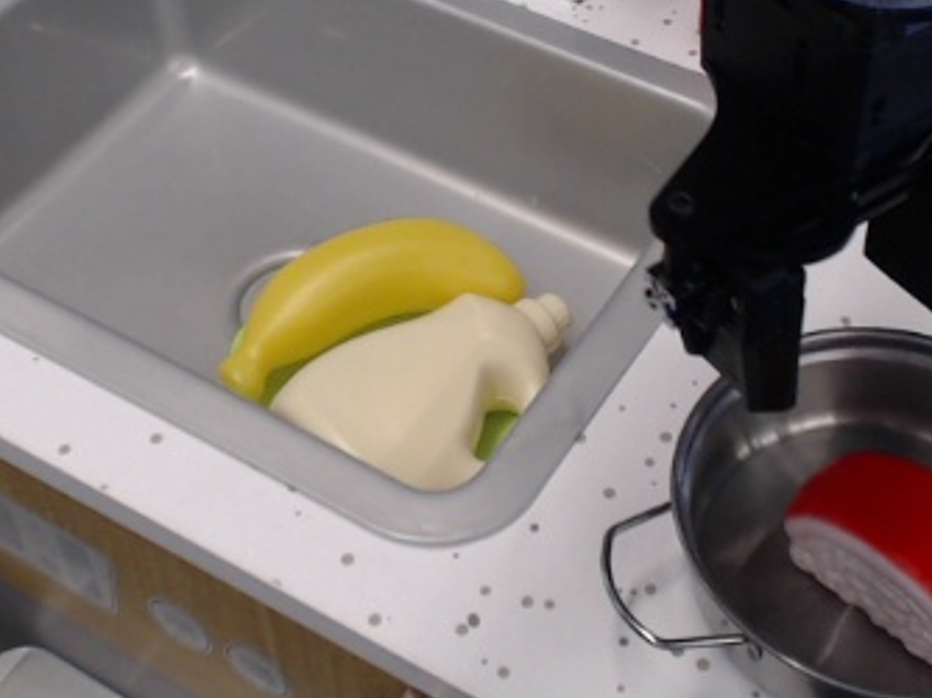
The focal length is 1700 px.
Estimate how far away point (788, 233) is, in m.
0.338
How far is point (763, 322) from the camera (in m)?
0.330
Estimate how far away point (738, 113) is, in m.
0.337
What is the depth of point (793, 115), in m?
0.331
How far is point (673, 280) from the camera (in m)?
0.328
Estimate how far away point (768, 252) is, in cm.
32.9
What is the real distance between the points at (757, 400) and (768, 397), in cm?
0.2
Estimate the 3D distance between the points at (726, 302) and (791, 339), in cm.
1.7
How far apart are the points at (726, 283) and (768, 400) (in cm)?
3.6
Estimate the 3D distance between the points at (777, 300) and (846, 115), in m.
0.039
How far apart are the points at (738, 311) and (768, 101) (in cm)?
4.2
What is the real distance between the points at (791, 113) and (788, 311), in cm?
3.9
